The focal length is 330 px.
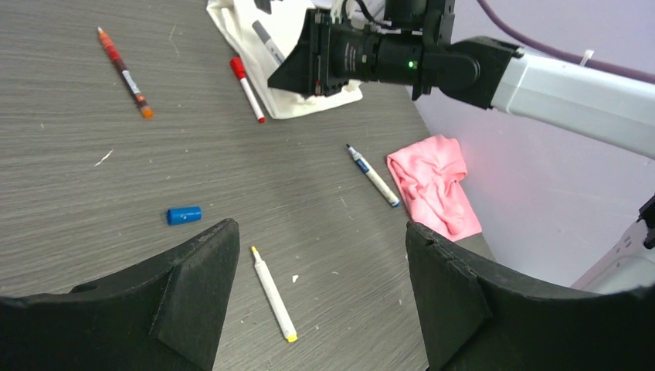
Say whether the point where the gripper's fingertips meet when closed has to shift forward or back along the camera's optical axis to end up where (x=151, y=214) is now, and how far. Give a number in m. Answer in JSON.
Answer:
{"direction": "forward", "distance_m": 0.184}

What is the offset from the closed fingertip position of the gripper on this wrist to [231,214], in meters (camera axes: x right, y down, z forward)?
(-0.109, 0.013, 0.238)

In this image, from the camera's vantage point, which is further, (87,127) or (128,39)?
(128,39)

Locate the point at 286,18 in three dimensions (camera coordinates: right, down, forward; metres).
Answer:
(-0.070, -0.294, 0.580)

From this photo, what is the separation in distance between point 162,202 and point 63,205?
82 millimetres

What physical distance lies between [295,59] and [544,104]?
0.277 meters

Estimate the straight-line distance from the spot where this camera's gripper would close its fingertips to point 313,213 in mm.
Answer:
316

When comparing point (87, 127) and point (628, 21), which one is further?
point (628, 21)

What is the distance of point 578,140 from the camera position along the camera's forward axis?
634mm

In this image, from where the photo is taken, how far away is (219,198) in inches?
15.21

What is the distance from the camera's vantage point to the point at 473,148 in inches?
30.34

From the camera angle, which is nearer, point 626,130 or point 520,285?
point 520,285

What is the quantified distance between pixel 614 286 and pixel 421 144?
41.7cm

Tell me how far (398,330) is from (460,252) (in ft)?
1.352

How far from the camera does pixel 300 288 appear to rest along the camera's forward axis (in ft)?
1.319

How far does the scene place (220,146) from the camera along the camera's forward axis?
0.417 m

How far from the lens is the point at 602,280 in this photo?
1.156 ft

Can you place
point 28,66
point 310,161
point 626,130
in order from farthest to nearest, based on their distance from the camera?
point 310,161, point 28,66, point 626,130

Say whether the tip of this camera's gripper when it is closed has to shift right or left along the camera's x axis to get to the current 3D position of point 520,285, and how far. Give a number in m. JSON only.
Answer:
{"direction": "right", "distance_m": 0.046}

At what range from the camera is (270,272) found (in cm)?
38.8

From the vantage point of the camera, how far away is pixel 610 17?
57.5cm

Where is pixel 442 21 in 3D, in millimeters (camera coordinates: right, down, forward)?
(115, -164, 328)

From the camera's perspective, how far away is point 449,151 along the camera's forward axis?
73.2 centimetres

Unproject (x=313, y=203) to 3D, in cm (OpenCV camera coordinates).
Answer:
(-2.0, 2.3, 47.3)

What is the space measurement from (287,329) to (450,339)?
29.8cm

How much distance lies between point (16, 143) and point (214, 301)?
0.984 ft

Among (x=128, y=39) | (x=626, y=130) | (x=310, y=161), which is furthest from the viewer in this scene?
(x=310, y=161)
